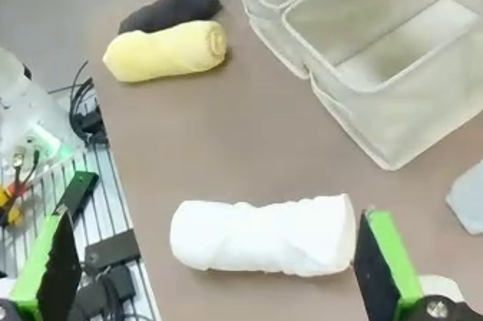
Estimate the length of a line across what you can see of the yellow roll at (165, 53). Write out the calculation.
True size ≈ 7.8 cm
Edges: (162, 31), (169, 75)
Size in the image = sqrt((169 - 162)^2 + (75 - 31)^2) = 45 px
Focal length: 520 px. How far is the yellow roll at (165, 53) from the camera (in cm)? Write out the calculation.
Distance from the camera = focal length * true size / size in the image = 520 * 7.8 / 45 = 90.1 cm
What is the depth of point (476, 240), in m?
0.50
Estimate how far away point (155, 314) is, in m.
0.78
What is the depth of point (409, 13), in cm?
76.8
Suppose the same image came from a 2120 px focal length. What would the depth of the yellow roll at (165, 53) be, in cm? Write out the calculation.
Distance from the camera = focal length * true size / size in the image = 2120 * 7.8 / 45 = 367.5 cm
